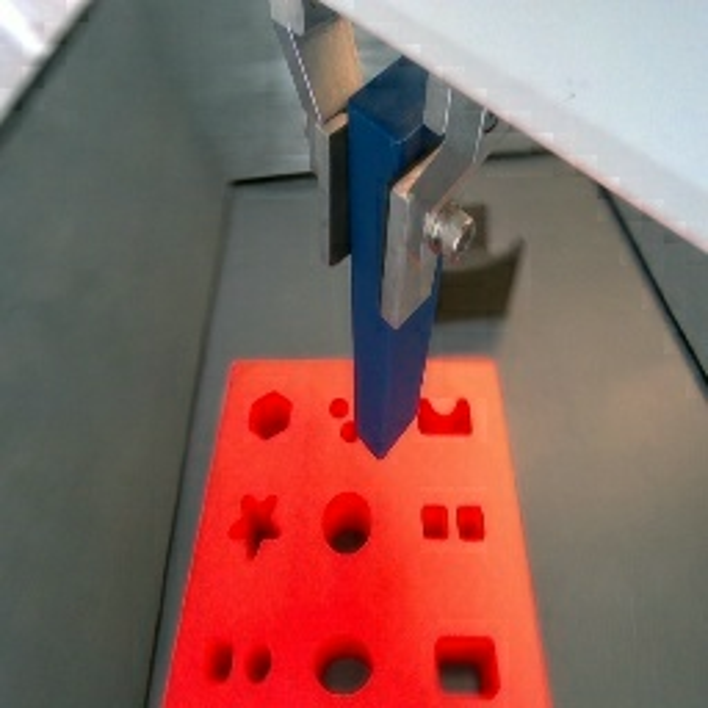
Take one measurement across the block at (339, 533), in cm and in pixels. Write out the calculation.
Real span ≈ 22.7 cm
Endpoints: (200, 533), (521, 533)
Span in pixels = 521 - 200 = 321 px
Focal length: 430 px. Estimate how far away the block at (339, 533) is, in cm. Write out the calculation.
Distance from the camera = focal length · real span / span in pixels = 430 · 22.7 / 321 = 30.4 cm
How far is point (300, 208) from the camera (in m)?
0.58
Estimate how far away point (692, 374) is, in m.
0.41
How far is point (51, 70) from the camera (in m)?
0.45
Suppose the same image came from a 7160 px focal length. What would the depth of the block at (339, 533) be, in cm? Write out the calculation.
Distance from the camera = focal length · real span / span in pixels = 7160 · 22.7 / 321 = 506.3 cm
